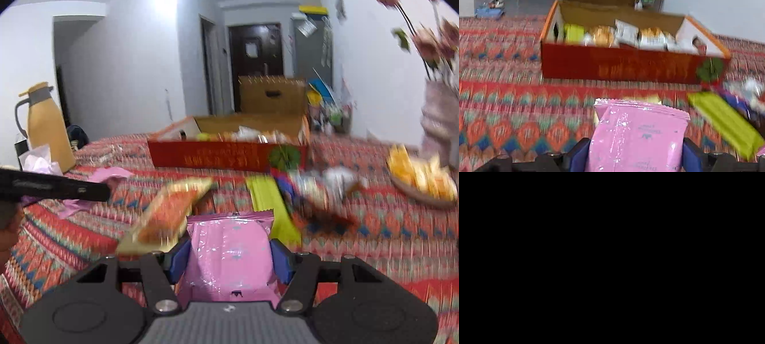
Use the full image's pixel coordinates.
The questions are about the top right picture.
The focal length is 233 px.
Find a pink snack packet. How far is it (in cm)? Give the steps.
Pixel: (638, 146)
Endpoints: (589, 151), (681, 157)
Size in pixels = sqrt((681 - 589)^2 + (157 - 151)^2) = 92 px
Physical size: about 5.3 cm
Distance from the camera = focal length * physical size / size in pixels = 233 * 5.3 / 92 = 13.4 cm
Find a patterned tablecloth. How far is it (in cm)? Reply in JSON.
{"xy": [482, 112], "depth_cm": 25.6}
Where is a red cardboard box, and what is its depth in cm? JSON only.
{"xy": [626, 65], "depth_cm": 35.7}
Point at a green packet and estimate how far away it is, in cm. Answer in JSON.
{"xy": [725, 121], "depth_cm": 31.1}
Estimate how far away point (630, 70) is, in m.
0.364
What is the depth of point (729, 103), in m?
0.345
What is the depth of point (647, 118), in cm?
15.1
